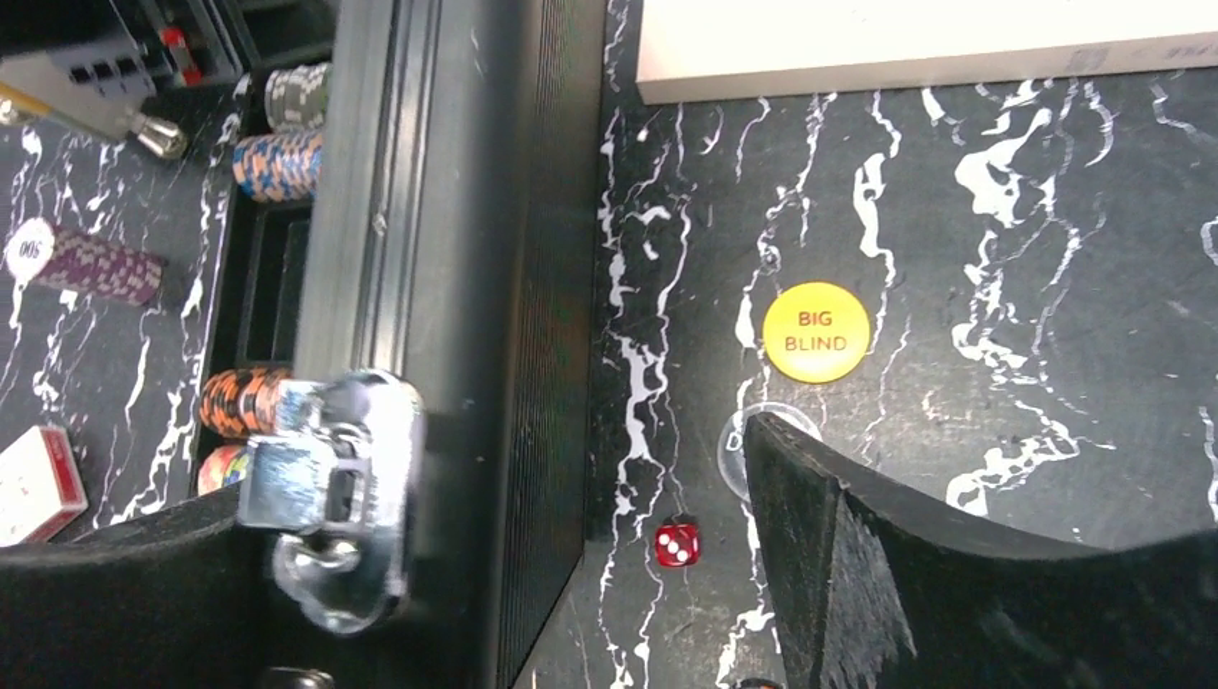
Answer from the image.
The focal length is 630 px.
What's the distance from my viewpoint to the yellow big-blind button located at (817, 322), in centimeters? 29.7
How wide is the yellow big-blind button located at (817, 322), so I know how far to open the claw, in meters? 0.048
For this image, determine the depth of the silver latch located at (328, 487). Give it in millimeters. 76
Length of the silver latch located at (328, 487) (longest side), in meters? 0.031
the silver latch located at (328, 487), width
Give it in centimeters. 2.0
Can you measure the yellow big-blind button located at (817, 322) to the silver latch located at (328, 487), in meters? 0.260
